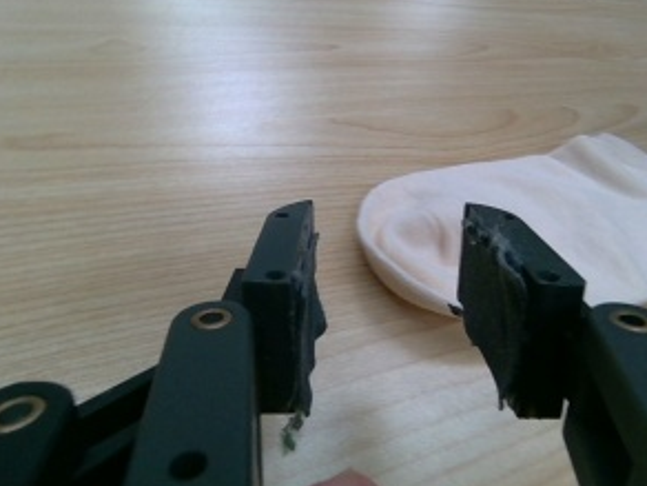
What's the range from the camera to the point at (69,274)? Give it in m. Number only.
0.132

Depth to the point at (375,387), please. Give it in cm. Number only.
12.9

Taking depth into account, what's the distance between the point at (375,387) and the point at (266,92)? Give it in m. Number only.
0.131

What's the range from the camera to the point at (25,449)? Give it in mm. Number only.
52

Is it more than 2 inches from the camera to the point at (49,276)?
Yes

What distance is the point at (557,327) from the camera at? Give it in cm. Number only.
7.2

